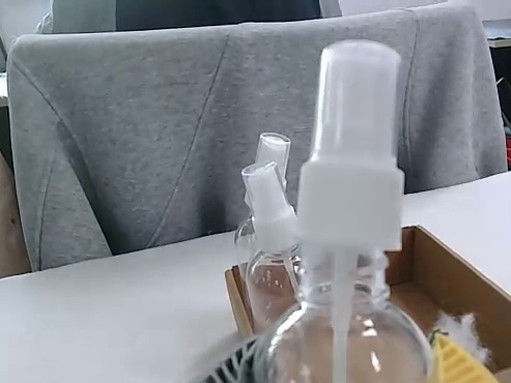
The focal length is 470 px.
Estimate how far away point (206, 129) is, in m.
0.456
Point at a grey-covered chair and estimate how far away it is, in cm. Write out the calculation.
Pixel: (200, 136)
Edge pixels: (13, 156), (493, 76)
Apparent size = √((493 − 13)² + (156 − 76)²) = 487 px
Physical size ≈ 50.9 cm
Distance = focal length × physical size ÷ apparent size = 470 × 50.9 ÷ 487 = 49.1 cm
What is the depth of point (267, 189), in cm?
25.1
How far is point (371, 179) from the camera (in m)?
0.095
